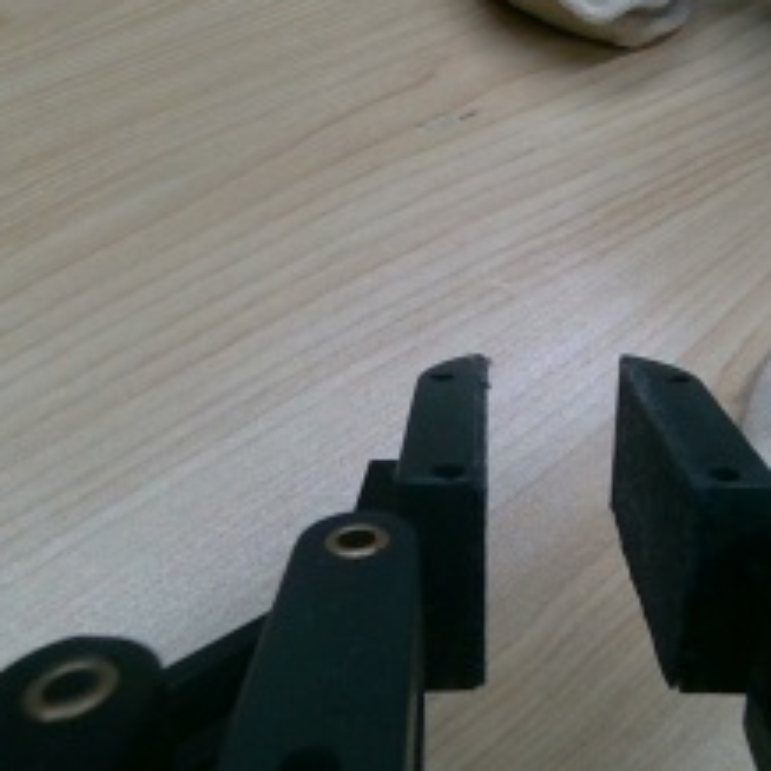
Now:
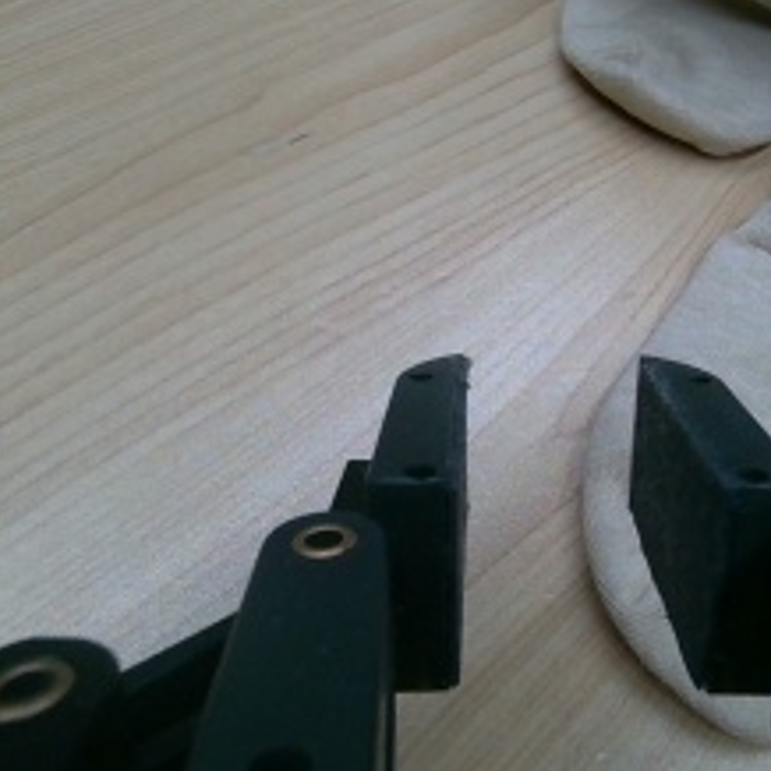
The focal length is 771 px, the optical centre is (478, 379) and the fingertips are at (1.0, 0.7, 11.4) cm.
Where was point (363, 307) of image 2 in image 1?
[532, 271]
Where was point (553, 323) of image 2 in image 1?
[710, 296]
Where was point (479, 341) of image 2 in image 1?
[641, 308]
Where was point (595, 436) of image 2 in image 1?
[754, 401]
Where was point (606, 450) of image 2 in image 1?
[764, 413]
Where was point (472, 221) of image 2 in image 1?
[633, 198]
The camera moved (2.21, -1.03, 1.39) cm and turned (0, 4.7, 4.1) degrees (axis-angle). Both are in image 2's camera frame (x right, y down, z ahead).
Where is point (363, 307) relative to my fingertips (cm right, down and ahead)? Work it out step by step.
Same point in image 1: (532, 271)
Lens distortion: small
Without the rotation = (532, 271) rotated by (0, -4.7, -4.1) degrees = (461, 270)
Parallax in x = 461 - 363 = 98 px
Pixels from centre = 461 - 478 = -17 px
Depth = (focal length * move right - pixels from centre * move ahead) / parallax = (771 * 2.21 - (-17) * 1.39) / 98 = (1703.91 - (-23.63)) / 98 = 1727.54 / 98 = 17.6 cm
Right of the camera = (x - centre x) * depth / focal length = (363 - 478) * 17.6 / 771 = -2.6 cm
Down from the camera = (y - centre y) * depth / focal length = (307 - 379) * 17.6 / 771 = -1.6 cm
From the fingertips = (right, down, depth) - fingertips = (-2.6, -1.6, 17.6) - (1.0, 0.7, 11.4) = (-3.6, -2.3, 6.2) cm
Between the fingers? no
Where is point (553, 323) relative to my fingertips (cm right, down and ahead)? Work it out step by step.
Same point in image 1: (710, 296)
Lens distortion: small
Without the rotation = (710, 296) rotated by (0, -4.7, -4.1) degrees = (636, 284)
Parallax in x = 636 - 553 = 83 px
Pixels from centre = 636 - 478 = 158 px
Depth = (focal length * move right - pixels from centre * move ahead) / parallax = (771 * 2.21 - 158 * 1.39) / 83 = (1703.91 - 219.62) / 83 = 1484.29 / 83 = 17.9 cm
Right of the camera = (x - centre x) * depth / focal length = (553 - 478) * 17.9 / 771 = 1.7 cm
Down from the camera = (y - centre y) * depth / focal length = (323 - 379) * 17.9 / 771 = -1.3 cm
From the fingertips = (right, down, depth) - fingertips = (1.7, -1.3, 17.9) - (1.0, 0.7, 11.4) = (0.7, -2.0, 6.5) cm
Between the fingers? no
